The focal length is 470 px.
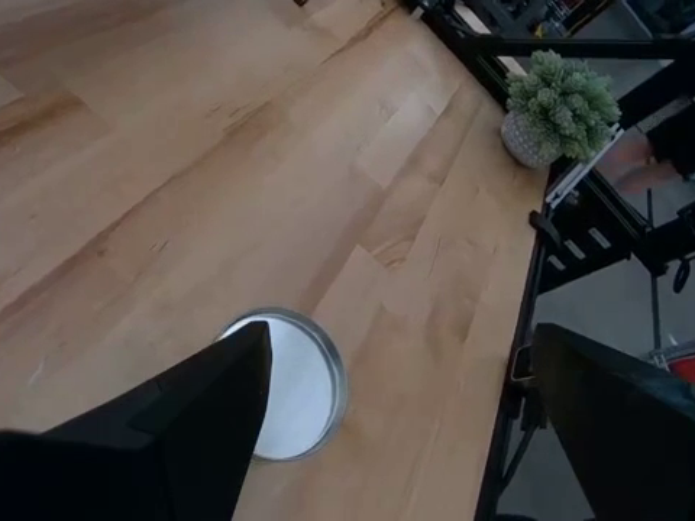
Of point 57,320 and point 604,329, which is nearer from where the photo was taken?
point 57,320

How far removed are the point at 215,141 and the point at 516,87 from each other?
0.423 metres

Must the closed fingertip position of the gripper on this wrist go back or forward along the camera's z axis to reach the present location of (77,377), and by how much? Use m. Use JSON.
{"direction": "forward", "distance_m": 0.145}

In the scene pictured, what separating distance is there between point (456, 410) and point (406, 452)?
7.0 centimetres

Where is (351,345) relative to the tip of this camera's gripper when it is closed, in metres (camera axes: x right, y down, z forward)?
(-0.011, 0.045, 0.254)

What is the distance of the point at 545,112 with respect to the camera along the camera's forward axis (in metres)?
0.585

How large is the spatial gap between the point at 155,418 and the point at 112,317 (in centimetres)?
24.2

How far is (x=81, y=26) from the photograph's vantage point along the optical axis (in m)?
0.347

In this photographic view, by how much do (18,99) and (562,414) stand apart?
1.146ft

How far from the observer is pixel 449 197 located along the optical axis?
529 mm

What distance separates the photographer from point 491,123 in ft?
2.214

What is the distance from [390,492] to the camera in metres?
0.330

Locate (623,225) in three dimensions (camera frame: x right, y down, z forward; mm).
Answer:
(460, -59, 758)

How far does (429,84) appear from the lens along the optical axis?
0.615 meters

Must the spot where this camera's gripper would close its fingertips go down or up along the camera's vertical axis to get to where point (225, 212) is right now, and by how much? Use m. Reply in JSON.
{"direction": "up", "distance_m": 0.056}

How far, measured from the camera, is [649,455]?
68mm

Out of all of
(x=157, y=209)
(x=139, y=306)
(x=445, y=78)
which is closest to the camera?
(x=139, y=306)

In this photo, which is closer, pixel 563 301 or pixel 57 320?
pixel 57 320

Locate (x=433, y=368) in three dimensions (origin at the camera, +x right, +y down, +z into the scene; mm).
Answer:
(75, 93, 402)

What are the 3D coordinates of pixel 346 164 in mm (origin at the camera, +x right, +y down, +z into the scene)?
(0, -92, 452)

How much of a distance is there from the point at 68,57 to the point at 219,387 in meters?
0.349

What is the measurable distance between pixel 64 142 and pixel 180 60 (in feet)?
0.427

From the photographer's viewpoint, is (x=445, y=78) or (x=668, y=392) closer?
(x=668, y=392)

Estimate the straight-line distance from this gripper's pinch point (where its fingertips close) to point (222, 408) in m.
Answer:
0.047

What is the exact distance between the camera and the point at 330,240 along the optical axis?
0.397 meters

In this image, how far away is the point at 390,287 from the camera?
0.415 meters

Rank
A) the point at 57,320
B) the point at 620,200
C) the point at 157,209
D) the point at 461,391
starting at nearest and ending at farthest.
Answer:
the point at 57,320 < the point at 157,209 < the point at 461,391 < the point at 620,200
